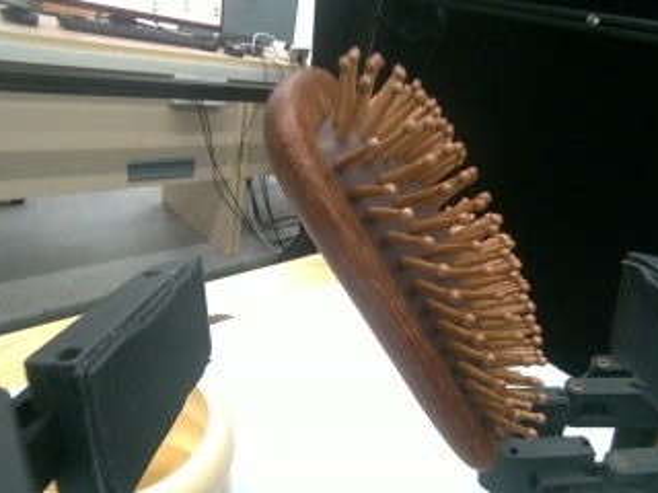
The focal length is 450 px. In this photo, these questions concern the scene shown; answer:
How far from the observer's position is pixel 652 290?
0.079 meters

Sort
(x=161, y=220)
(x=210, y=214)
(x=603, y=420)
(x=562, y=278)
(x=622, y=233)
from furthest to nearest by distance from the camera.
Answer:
1. (x=161, y=220)
2. (x=210, y=214)
3. (x=562, y=278)
4. (x=622, y=233)
5. (x=603, y=420)

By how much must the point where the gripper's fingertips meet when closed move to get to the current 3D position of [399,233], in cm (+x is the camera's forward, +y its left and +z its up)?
(0.2, 0.0, 1.1)

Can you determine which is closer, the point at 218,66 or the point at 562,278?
the point at 562,278

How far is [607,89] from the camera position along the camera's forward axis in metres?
0.987

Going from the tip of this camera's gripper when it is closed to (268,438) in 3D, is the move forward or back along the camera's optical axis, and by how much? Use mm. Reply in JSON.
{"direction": "forward", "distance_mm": 227}

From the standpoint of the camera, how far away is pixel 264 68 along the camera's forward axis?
58.72 inches

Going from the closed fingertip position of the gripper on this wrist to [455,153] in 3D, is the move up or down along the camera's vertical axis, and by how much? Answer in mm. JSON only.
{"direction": "up", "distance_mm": 34}

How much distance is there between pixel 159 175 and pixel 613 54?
1.312 metres

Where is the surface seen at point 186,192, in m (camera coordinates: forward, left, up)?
(1.919, 0.594, 0.228)

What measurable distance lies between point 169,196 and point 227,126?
26.70 inches

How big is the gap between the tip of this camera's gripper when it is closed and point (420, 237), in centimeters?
1.3

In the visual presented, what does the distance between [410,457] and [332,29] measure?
3.972ft

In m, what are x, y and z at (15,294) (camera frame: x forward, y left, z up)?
(1.396, 0.929, -0.144)

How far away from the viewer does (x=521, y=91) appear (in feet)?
3.806

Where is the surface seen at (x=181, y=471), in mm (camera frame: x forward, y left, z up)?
(201, 65, -99)

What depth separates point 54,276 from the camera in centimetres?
150.2

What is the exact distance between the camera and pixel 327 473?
0.320 meters

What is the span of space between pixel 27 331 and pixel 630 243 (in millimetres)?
1158

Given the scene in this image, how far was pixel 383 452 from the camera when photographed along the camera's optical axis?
341 millimetres

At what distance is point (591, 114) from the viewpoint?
1030mm

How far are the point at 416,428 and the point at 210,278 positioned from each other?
1.348 m

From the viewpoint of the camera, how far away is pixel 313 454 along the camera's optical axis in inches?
13.08

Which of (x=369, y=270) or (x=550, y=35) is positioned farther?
(x=550, y=35)

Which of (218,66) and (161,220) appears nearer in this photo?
(218,66)

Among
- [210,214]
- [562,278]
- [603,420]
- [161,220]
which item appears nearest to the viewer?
[603,420]

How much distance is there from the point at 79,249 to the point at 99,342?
5.934 feet
